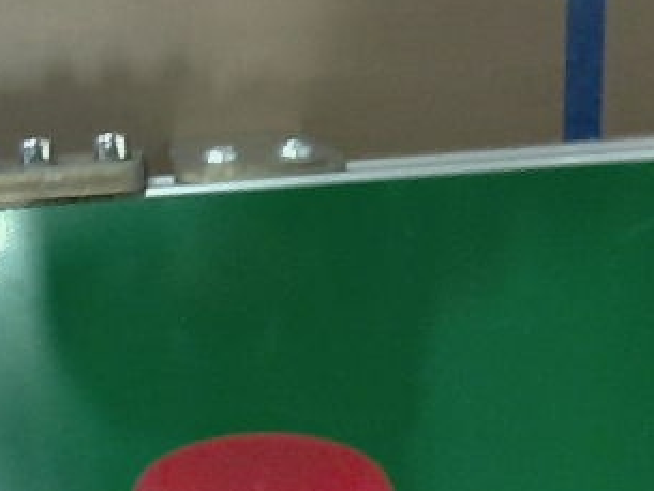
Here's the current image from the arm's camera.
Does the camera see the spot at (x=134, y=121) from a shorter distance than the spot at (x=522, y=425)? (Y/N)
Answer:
N
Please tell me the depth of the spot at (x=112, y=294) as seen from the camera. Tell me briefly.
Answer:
The distance between the lens and the spot at (x=112, y=294) is 192 mm.
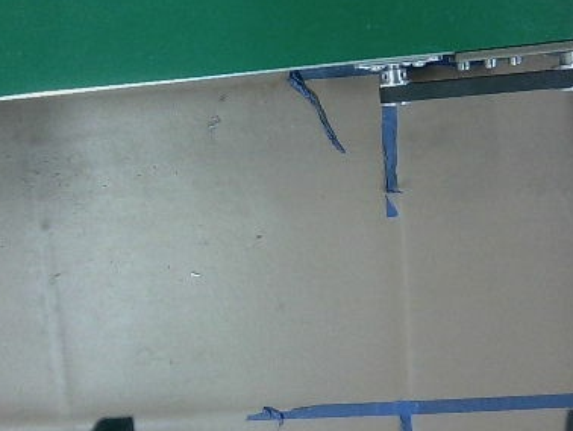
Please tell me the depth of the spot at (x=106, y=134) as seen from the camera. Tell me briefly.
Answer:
The distance between the lens and the spot at (x=106, y=134) is 484 mm.
